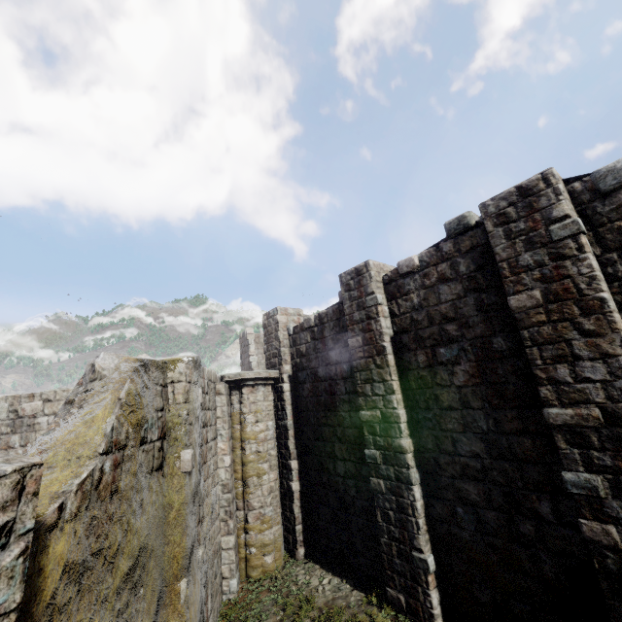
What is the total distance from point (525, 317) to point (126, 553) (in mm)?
6761

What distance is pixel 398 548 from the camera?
7.18 m

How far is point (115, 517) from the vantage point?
323cm

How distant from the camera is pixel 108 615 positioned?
298cm

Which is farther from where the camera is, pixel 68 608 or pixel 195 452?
pixel 195 452

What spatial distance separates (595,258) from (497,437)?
3.67 m

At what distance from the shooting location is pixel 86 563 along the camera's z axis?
2709 mm

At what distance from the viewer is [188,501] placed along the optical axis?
5008 millimetres

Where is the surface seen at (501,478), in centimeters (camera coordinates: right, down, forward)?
(368, 323, 600)

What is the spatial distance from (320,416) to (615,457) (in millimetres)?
7276

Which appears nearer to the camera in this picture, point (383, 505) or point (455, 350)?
point (455, 350)

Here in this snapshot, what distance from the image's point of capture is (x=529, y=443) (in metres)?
5.70

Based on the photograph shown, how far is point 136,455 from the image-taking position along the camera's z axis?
387 centimetres

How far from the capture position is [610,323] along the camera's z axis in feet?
15.4

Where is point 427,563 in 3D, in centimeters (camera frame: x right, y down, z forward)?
(246, 534, 659)

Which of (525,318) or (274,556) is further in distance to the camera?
(274,556)

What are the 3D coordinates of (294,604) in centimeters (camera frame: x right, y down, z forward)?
(-41, 756, 799)

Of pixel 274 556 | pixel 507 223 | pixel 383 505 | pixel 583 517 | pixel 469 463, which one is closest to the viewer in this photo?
pixel 583 517

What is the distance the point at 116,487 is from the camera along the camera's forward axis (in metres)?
3.37

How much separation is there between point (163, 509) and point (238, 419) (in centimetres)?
606

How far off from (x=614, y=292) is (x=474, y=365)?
2579 millimetres

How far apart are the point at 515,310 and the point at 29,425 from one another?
528 inches

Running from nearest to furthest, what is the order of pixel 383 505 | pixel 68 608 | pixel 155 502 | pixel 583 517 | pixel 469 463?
pixel 68 608, pixel 155 502, pixel 583 517, pixel 469 463, pixel 383 505
